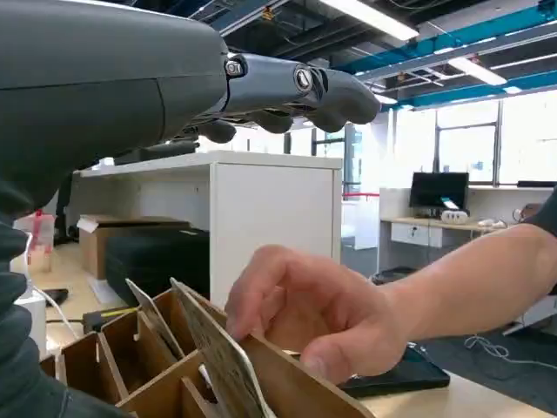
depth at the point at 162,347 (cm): 19.8
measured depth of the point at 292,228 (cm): 48.2
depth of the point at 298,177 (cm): 47.9
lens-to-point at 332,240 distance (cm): 51.9
